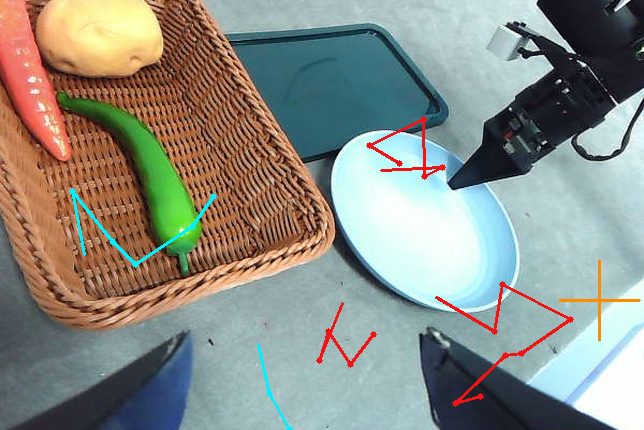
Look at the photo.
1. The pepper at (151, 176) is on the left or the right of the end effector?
left
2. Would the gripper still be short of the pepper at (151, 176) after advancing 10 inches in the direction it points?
nope
